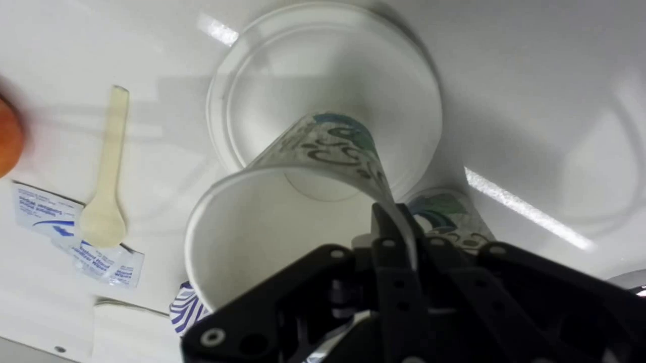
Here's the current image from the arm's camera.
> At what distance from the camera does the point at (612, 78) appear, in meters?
0.22 m.
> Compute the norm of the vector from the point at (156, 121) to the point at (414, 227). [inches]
8 in.
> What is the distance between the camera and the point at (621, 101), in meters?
0.23 m.
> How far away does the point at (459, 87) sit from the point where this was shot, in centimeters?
23 cm.
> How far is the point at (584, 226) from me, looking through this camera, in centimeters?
28 cm.
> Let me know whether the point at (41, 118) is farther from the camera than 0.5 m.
No.
